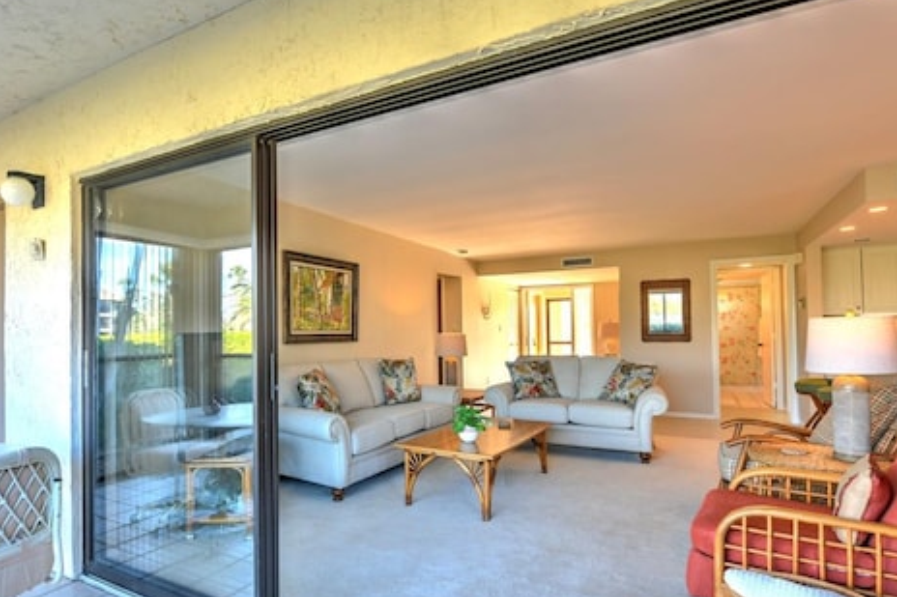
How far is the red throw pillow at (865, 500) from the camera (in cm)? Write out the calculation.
Endpoints: (879, 468), (836, 536)
Real size ≈ 27.2 cm
Apparent size = √((879 − 836)² + (536 − 468)²) = 80 px
Focal length ≈ 520 px
Depth = focal length × real size / apparent size = 520 × 27.2 / 80 = 176.8 cm
